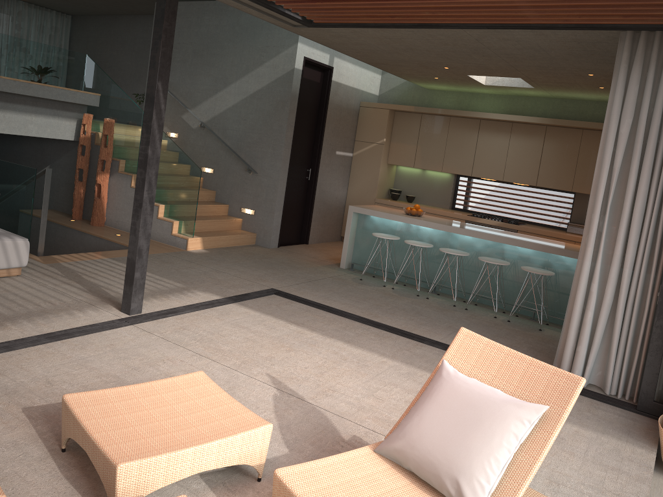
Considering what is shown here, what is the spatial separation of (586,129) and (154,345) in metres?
6.96

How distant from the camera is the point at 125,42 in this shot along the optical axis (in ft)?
47.3

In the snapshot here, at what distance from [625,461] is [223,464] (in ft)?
8.40

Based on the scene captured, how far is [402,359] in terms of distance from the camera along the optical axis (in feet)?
16.1

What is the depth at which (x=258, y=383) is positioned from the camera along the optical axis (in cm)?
402

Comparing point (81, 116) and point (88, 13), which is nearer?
point (81, 116)

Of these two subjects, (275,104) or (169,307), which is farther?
(275,104)

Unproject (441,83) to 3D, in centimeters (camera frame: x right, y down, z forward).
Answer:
(179, -268, 914)

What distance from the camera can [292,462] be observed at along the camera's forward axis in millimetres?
3123

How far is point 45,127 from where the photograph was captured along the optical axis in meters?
8.37

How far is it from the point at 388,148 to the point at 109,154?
464cm

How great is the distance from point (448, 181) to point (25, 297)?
704cm

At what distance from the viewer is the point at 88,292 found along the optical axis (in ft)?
17.7

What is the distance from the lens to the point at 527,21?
4053 millimetres

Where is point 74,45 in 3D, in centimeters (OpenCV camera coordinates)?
(-716, -565, 1556)

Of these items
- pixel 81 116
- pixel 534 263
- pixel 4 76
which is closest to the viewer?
pixel 534 263

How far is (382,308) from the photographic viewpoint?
20.9 ft

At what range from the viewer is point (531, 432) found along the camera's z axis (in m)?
2.56

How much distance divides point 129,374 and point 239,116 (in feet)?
19.5

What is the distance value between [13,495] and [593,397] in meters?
4.04

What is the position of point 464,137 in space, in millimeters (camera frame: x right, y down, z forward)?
(2205, -1849, 9381)

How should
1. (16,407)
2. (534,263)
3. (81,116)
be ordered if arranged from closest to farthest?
(16,407) < (534,263) < (81,116)
